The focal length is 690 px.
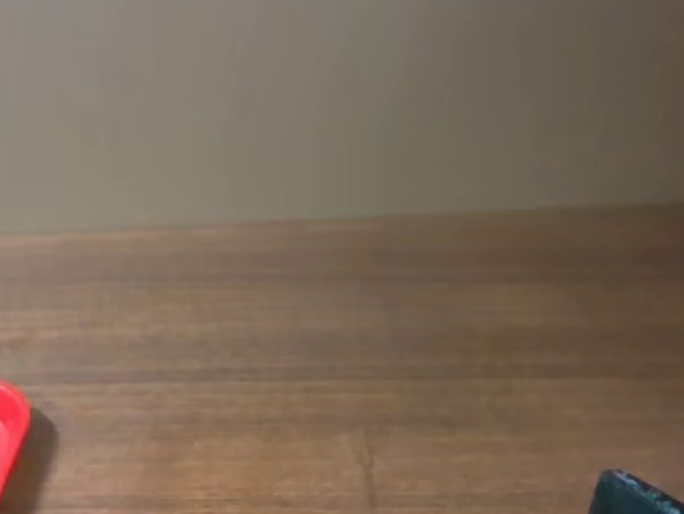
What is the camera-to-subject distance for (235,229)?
0.619m

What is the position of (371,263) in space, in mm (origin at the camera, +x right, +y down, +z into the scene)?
(22, 5, 562)

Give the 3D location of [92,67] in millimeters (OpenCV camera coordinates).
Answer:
(-205, -156, 545)

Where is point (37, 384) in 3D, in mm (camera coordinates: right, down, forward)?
(-188, 79, 408)

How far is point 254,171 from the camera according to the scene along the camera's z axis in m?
0.607

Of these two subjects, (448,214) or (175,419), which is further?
(448,214)

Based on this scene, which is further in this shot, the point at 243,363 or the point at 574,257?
the point at 574,257

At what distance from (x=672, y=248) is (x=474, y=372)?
25.6 cm

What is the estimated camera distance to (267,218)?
0.629 m

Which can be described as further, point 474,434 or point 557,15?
point 557,15

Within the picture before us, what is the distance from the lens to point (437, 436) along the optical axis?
380 mm

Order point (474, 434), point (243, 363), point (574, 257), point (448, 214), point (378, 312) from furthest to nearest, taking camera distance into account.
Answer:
point (448, 214) → point (574, 257) → point (378, 312) → point (243, 363) → point (474, 434)

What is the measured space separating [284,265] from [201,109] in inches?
5.95

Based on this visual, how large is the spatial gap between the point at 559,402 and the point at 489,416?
0.043 m

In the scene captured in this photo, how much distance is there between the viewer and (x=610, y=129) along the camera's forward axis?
638mm

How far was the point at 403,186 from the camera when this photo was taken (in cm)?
63.4

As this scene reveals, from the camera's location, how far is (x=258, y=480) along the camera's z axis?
0.345 metres

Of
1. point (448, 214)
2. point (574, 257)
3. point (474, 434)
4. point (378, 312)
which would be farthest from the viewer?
point (448, 214)

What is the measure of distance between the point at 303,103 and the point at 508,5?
18.2 cm

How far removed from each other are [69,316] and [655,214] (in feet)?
1.684

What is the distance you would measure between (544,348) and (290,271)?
194mm

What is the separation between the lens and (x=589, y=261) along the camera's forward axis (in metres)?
0.571

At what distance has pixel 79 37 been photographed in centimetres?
53.4
